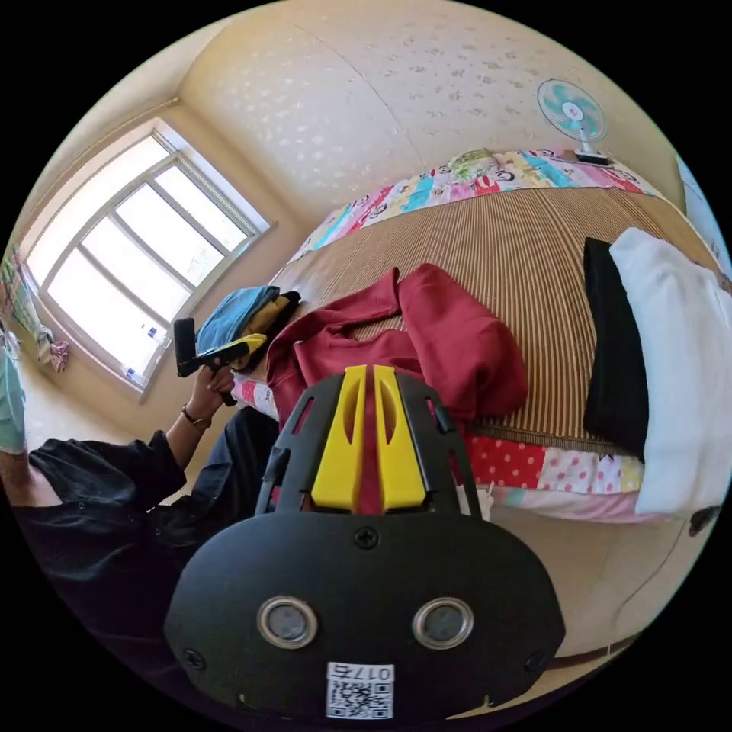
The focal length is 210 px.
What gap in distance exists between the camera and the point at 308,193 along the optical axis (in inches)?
81.03

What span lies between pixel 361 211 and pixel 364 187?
2.183ft

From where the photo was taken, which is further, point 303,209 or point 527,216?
point 303,209

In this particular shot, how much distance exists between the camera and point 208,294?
196.2cm

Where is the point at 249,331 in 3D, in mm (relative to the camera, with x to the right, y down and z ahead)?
(-516, -195, 865)

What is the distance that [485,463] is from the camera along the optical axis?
30.0cm

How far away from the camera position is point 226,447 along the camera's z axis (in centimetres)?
73.1

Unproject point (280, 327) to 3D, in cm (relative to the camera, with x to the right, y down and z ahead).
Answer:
(-41.5, -23.5, 99.6)

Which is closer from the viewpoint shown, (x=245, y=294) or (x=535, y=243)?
(x=535, y=243)

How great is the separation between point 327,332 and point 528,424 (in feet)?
1.948

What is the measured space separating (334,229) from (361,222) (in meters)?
0.416

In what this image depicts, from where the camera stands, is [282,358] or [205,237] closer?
[282,358]

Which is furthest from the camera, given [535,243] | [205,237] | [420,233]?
[205,237]

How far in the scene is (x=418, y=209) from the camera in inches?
39.33

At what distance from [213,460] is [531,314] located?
1.174m

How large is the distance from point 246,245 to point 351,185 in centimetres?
147.2

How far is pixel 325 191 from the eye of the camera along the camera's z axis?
197.6 cm

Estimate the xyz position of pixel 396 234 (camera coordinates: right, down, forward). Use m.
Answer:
(0.158, -0.702, 0.928)

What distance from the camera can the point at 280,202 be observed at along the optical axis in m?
2.224

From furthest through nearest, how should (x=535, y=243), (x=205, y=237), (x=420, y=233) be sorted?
(x=205, y=237) → (x=420, y=233) → (x=535, y=243)

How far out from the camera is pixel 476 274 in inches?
20.55

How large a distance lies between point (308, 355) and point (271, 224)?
2.718 metres
